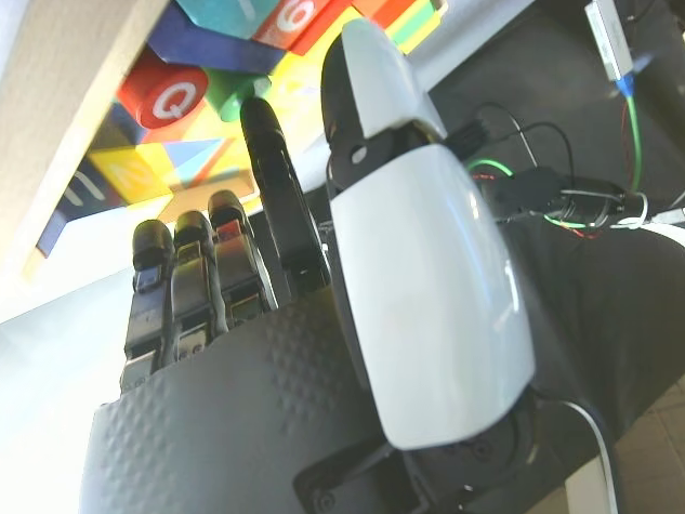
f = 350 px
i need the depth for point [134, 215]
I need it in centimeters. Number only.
16.9
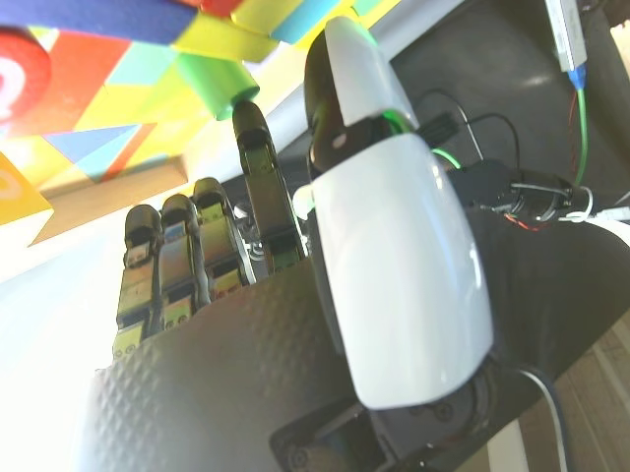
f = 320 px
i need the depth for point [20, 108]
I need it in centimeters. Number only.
6.6
